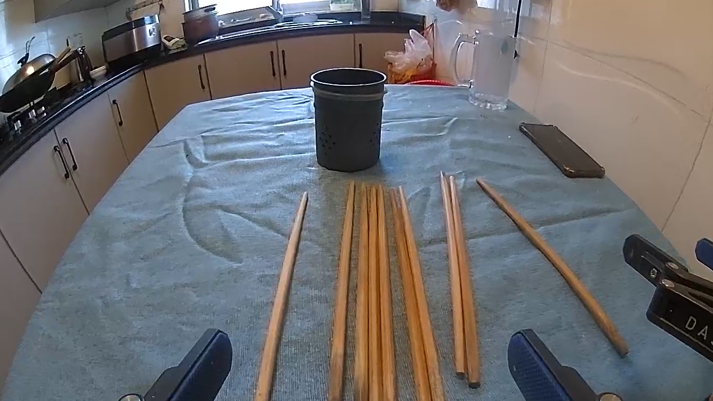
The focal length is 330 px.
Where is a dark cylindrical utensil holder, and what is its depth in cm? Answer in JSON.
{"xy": [348, 95], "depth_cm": 29.6}
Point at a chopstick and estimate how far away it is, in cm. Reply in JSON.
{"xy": [578, 287], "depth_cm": 22.1}
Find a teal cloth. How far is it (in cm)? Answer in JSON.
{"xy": [180, 251], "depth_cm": 25.4}
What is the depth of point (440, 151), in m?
0.404
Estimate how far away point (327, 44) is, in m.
1.332
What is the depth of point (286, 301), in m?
0.220
